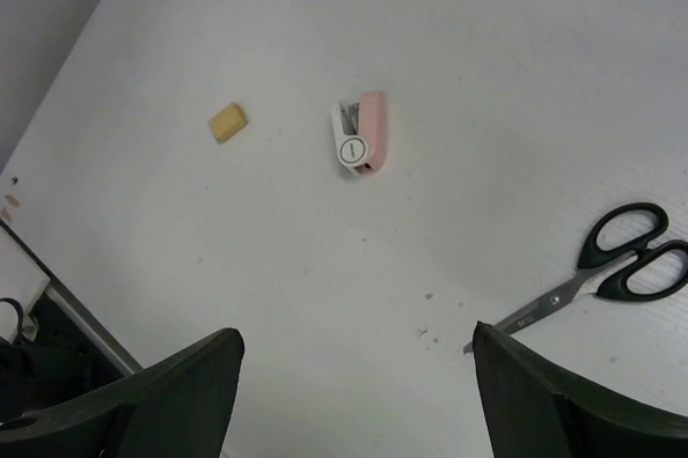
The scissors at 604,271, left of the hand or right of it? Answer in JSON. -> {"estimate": "right"}
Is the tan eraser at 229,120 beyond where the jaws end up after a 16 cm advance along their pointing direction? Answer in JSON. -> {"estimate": true}
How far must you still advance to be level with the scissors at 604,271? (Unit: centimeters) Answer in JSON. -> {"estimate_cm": 11.3}
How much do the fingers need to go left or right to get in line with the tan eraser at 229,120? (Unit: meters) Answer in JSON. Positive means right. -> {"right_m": -0.125}
